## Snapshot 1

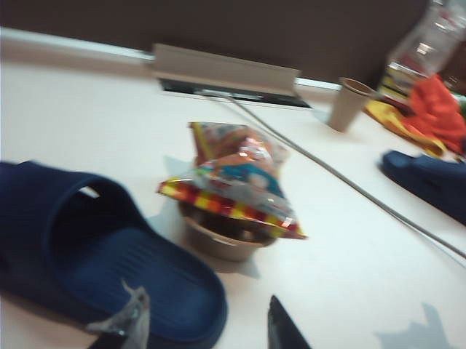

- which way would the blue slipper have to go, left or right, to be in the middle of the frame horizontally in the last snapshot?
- right
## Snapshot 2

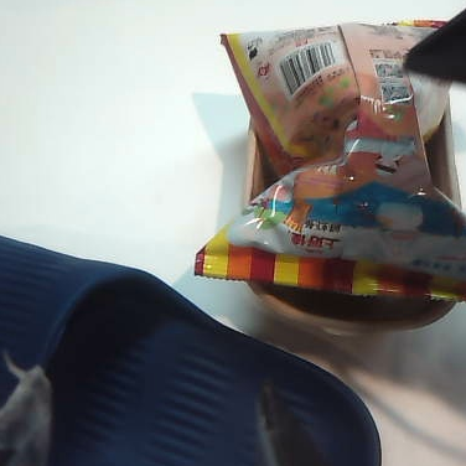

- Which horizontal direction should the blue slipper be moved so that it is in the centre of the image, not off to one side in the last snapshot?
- right
